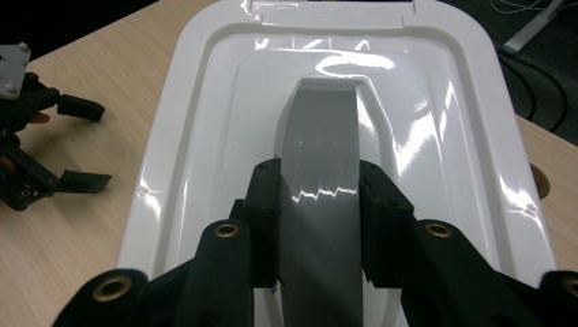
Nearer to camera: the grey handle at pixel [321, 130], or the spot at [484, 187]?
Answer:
The grey handle at pixel [321, 130].
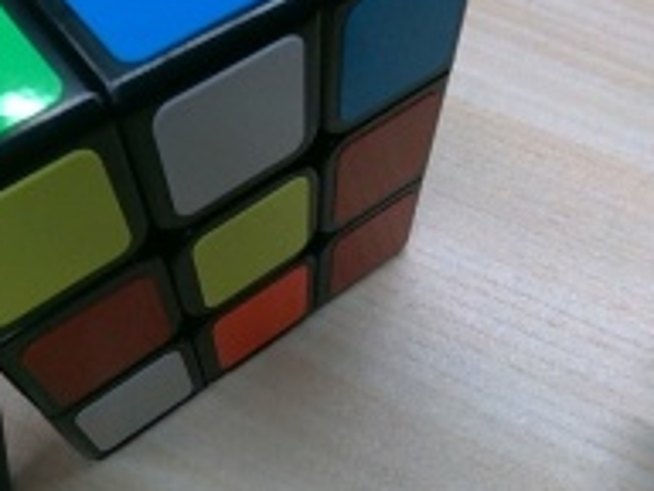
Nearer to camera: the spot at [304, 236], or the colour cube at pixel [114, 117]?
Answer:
The colour cube at pixel [114, 117].
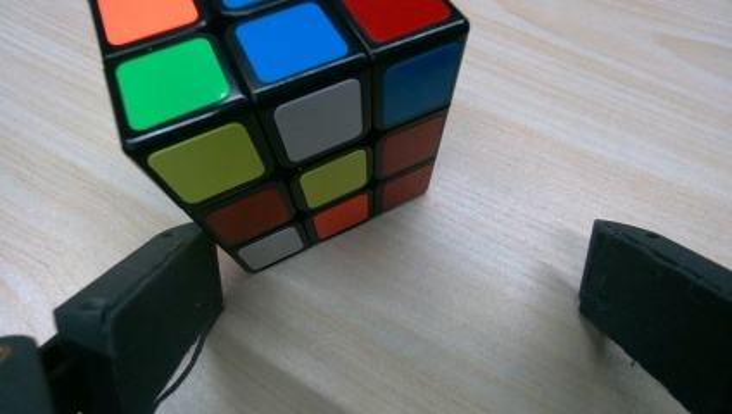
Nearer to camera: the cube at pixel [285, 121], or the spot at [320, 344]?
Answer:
The cube at pixel [285, 121].
